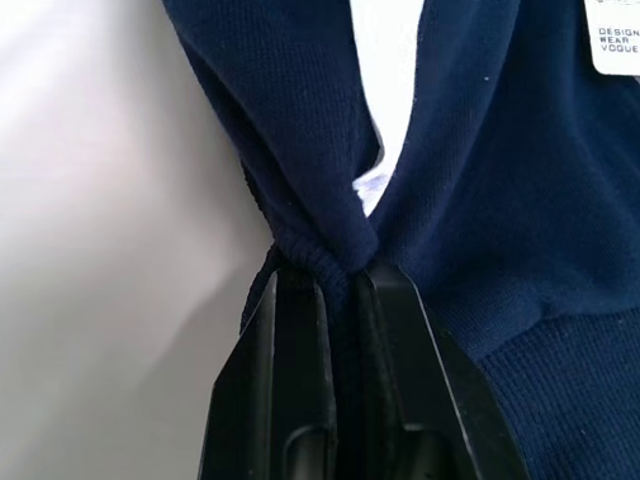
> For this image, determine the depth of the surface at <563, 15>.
approx. 12.8 centimeters
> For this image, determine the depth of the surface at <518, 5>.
approx. 12.9 centimeters
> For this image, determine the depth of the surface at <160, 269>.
approx. 11.1 centimeters
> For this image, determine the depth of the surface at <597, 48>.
approx. 12.8 centimeters
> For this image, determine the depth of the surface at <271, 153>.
approx. 9.0 centimeters
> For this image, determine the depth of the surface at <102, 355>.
approx. 10.3 centimeters
